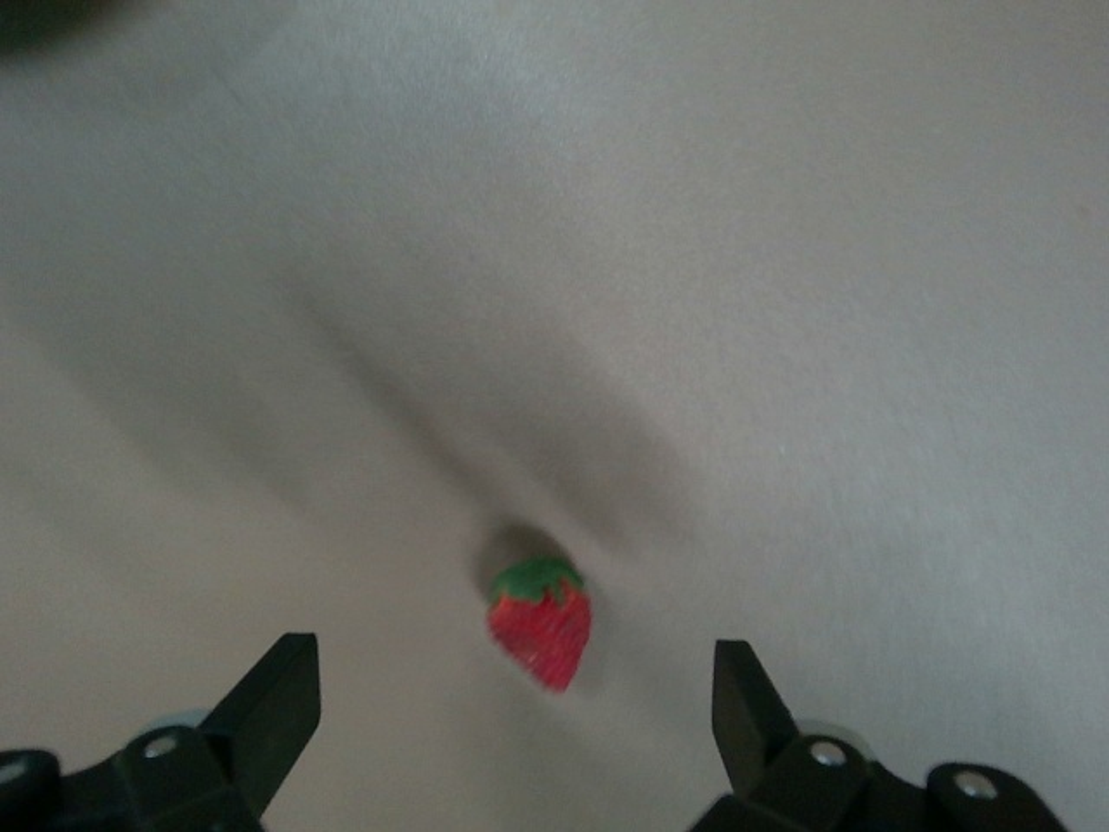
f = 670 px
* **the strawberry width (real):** 1.3 inches
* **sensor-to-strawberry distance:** 7.3 inches
